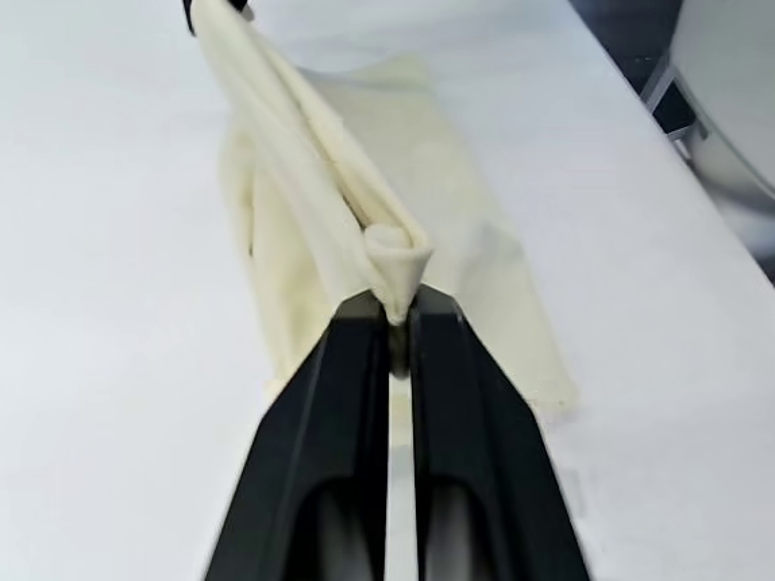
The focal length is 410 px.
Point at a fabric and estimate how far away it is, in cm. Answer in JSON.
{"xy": [328, 156], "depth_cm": 11.4}
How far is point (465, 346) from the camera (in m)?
0.07
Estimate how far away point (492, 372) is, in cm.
6.7
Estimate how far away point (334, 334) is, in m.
0.07
